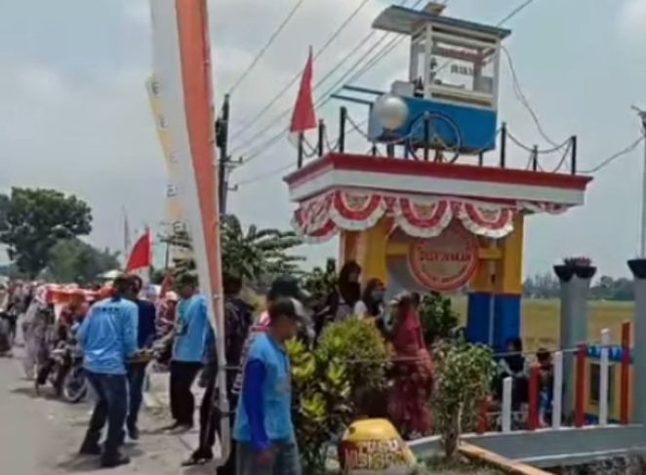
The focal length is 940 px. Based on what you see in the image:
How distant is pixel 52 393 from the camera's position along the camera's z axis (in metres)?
14.2

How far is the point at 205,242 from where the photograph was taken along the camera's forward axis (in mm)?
7074

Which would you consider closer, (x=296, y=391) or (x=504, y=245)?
(x=296, y=391)

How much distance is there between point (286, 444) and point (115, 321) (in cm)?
369

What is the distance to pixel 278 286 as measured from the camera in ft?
21.3

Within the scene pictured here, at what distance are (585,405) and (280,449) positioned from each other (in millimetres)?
6362

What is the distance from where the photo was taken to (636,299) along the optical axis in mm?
10539

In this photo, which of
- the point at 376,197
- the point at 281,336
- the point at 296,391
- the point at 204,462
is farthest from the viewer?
the point at 376,197

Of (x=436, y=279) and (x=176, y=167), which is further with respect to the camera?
(x=436, y=279)

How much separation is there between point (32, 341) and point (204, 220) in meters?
10.1

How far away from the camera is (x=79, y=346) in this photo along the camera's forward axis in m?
10.2

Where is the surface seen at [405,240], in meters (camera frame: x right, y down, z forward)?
(1.12, 0.04, 12.81)

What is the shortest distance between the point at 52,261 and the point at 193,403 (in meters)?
56.7

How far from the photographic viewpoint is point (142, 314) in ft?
37.6

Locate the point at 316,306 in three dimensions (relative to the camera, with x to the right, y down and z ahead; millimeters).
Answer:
(-74, 813, 11039)

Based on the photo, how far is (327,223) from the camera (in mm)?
12312

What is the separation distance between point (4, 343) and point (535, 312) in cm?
1321

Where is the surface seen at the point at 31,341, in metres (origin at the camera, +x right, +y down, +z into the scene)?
(-5.01, 1.80, 16.19)

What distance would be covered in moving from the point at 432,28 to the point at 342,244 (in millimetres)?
3553

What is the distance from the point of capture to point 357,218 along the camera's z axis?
12008mm

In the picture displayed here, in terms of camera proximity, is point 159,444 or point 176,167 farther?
point 159,444

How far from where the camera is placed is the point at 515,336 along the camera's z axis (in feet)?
42.8

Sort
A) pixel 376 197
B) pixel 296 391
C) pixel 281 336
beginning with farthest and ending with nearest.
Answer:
pixel 376 197, pixel 296 391, pixel 281 336
